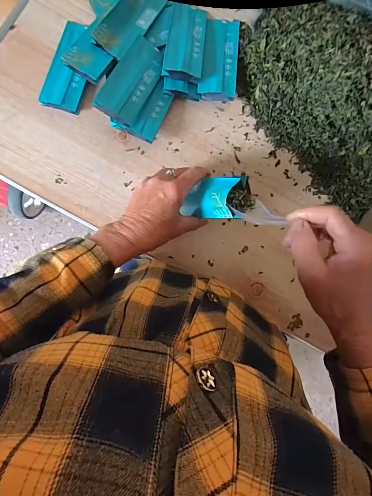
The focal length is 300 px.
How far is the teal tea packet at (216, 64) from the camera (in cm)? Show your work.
Endpoints: (222, 21), (215, 100)
Physical span: about 11.8 cm
Apparent span = sqrt((222 - 215)^2 + (100 - 21)^2) = 79 px
Depth = focal length * physical span / apparent span = 300 * 11.8 / 79 = 44.8 cm
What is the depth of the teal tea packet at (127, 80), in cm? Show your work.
Endpoints: (156, 47), (108, 116)
Physical span: about 11.6 cm
Apparent span = sqrt((156 - 108)^2 + (116 - 47)^2) = 84 px
Depth = focal length * physical span / apparent span = 300 * 11.6 / 84 = 41.4 cm
